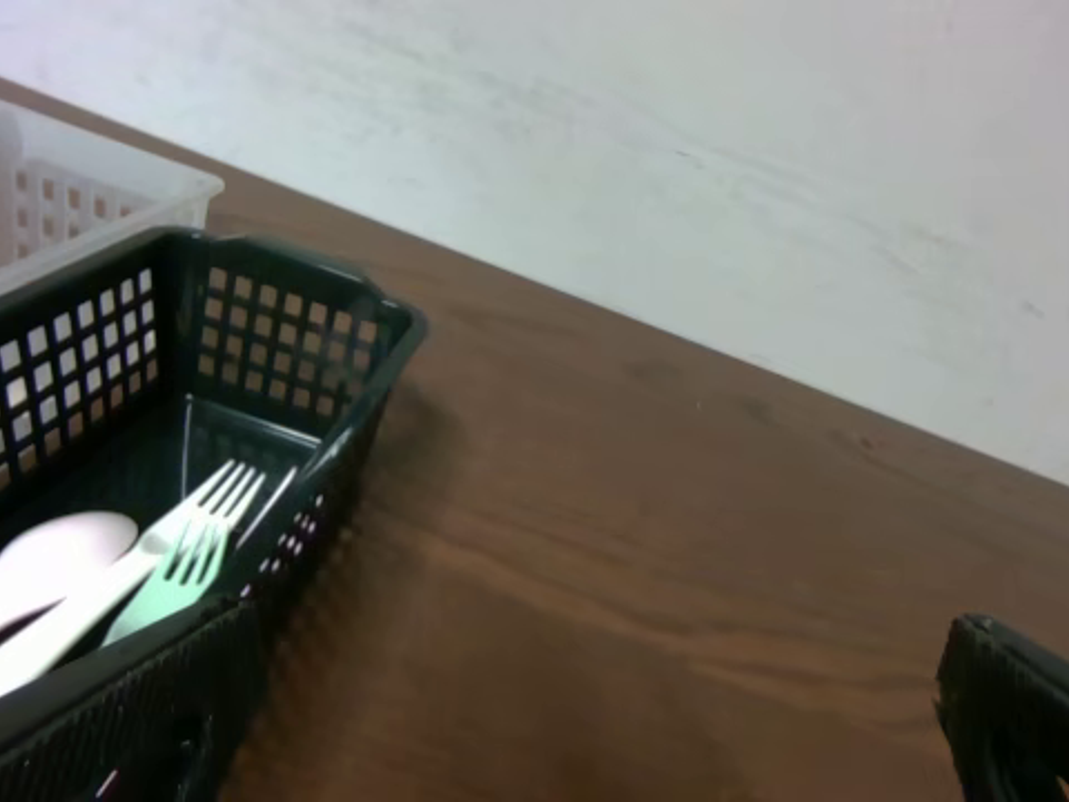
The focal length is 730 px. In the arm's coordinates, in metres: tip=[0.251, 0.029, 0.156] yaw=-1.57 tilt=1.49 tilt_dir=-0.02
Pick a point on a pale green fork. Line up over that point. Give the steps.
Pale green fork: at (190, 555)
Where the gripper would land: below the image
Offset right in the image ≈ -0.119 m
Offset up in the image ≈ 0.140 m
Image right, in the arm's axes = (cos(yaw), sin(yaw)) = (cos(-1.57), sin(-1.57)) = (0.001, -1.000)
Image up, in the arm's axes = (-sin(yaw), cos(yaw)) = (1.000, 0.001)
Move = offset right × image right + offset up × image up = -0.119 × (0.001, -1.000) + 0.140 × (1.000, 0.001) = (0.140, 0.119) m
Target = tip + move = (0.251, 0.029) + (0.140, 0.119) = (0.391, 0.148) m
Length of the move = √(0.140² + 0.119²) = 0.184 m
Lined up already (within 0.02 m)? 0.184 ≥ 0.02, so no
